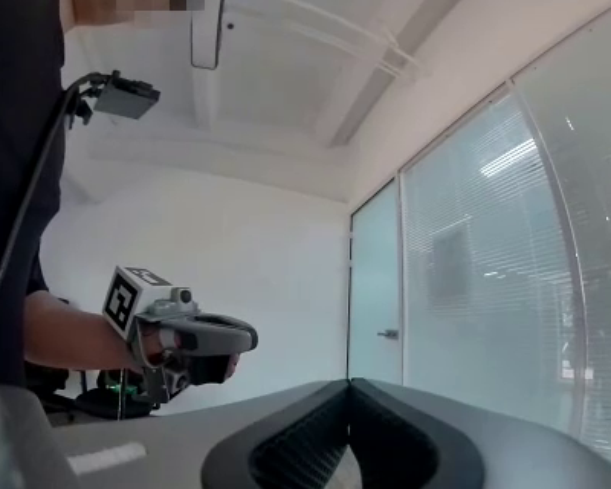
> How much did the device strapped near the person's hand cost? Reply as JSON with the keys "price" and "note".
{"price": null, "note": "The photo can't show what the device cost."}
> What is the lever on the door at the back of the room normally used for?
It is normally used as a handle to open and close the door.
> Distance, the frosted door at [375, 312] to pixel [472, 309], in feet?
2.9 feet.
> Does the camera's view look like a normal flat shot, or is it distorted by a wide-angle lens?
It looks distorted by a wide-angle lens, with straight edges such as the window frames bending into curves.
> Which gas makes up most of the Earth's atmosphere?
Nitrogen
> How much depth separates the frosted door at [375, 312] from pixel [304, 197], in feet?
2.7 feet.
